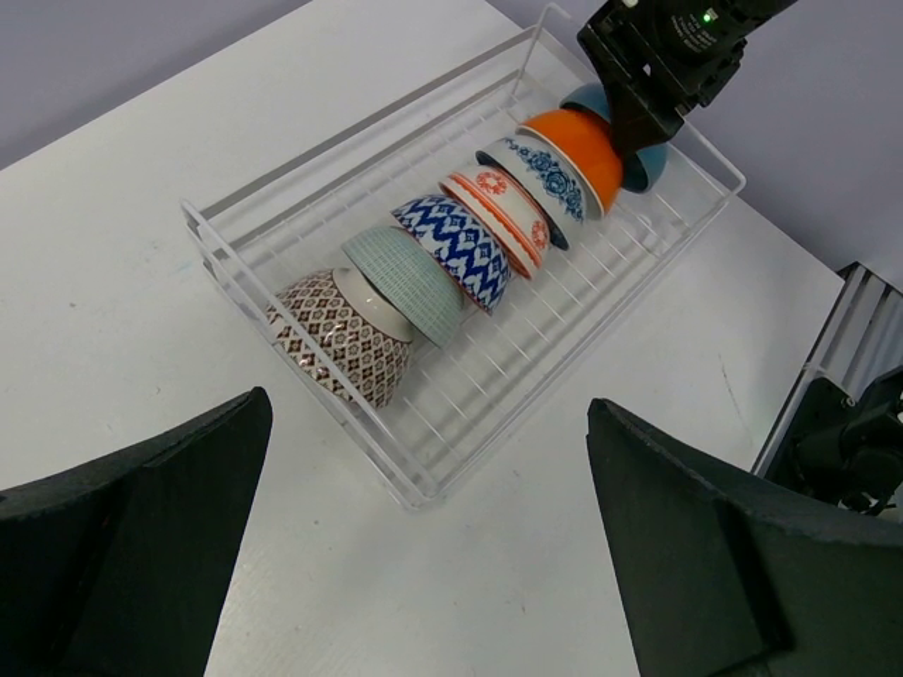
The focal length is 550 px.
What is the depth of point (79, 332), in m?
0.45
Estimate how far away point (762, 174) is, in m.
0.67
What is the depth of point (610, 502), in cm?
12.8
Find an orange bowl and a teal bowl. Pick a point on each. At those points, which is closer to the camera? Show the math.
Orange bowl: pixel (574, 133), depth ≈ 46.6 cm
Teal bowl: pixel (400, 268), depth ≈ 37.9 cm
Depths: 37.9 < 46.6
Closer to the camera: teal bowl
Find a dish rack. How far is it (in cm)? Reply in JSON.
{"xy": [280, 229], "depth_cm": 52.1}
